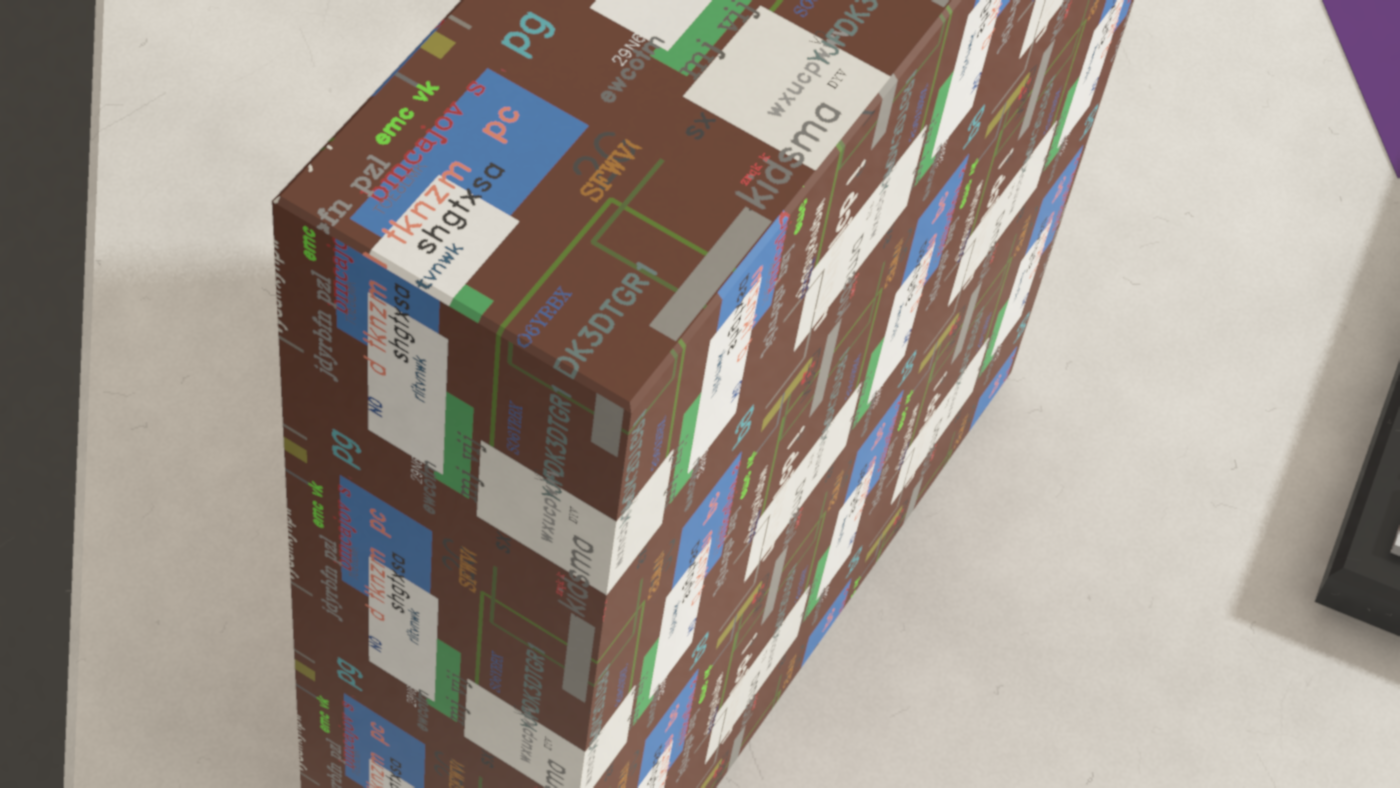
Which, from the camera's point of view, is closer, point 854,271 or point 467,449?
point 467,449

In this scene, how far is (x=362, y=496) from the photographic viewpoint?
0.403 m

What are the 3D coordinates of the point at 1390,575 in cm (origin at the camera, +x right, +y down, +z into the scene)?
(13.3, 3.5, 56.3)

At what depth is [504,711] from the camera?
42.7cm

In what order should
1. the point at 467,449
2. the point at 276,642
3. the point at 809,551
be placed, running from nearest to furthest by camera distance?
1. the point at 467,449
2. the point at 809,551
3. the point at 276,642

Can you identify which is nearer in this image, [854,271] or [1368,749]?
[854,271]

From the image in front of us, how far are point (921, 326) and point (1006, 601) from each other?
10.3 cm

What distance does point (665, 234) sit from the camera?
1.180ft

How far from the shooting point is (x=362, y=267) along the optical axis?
357mm

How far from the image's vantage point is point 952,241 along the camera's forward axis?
1.534 ft

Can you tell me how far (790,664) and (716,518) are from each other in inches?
5.07

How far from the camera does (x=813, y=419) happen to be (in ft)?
1.453

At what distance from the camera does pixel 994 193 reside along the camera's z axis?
47.8cm

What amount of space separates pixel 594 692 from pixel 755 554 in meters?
0.059

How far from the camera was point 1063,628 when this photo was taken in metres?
0.566

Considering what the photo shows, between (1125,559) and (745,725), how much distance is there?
0.092 m

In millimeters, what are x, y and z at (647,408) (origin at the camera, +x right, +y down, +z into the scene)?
(-6, 2, 351)

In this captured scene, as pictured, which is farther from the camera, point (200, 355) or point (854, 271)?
point (200, 355)

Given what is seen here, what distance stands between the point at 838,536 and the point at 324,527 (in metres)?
0.127

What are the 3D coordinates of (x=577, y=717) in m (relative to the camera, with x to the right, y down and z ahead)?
(-0.017, 0.046, 0.415)

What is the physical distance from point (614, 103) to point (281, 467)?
218 mm

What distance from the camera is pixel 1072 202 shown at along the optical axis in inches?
24.56

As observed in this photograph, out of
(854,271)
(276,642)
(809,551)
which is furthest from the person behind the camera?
(276,642)
